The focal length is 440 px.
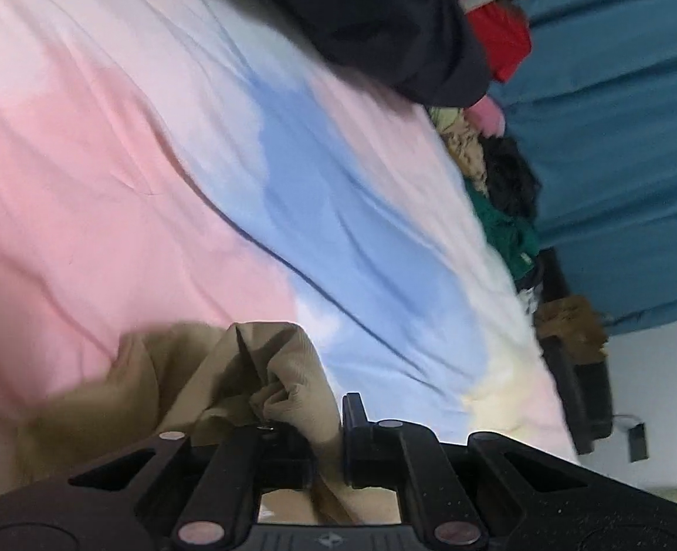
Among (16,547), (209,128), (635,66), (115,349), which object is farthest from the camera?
(635,66)

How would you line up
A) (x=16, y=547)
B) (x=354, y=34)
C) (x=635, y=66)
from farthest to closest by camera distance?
(x=635, y=66) → (x=354, y=34) → (x=16, y=547)

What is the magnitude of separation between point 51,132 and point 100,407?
0.453 feet

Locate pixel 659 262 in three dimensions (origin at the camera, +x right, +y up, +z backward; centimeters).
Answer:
(154.2, 8.7, -169.1)

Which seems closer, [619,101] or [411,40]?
[411,40]

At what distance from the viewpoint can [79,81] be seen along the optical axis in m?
0.195

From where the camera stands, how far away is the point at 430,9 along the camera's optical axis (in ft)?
1.296

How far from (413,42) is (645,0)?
5.040ft

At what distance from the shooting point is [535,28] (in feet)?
4.367

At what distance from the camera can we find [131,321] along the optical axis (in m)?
0.192

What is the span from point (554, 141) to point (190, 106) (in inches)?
66.50

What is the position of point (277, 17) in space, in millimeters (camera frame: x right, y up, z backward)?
(-59, 256, -376)

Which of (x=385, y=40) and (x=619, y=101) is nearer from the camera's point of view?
(x=385, y=40)

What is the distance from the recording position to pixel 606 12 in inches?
47.10

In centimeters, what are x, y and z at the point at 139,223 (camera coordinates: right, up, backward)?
(-10.2, 2.8, -20.9)

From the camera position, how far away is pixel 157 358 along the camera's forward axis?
18.5 centimetres

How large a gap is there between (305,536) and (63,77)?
245 millimetres

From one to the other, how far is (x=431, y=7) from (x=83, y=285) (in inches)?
16.54

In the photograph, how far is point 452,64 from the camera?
1.477 ft

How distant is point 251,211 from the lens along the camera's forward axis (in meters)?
0.276

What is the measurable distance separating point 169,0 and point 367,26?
0.183 metres

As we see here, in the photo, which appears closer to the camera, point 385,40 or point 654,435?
point 385,40

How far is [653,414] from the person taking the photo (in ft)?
5.196
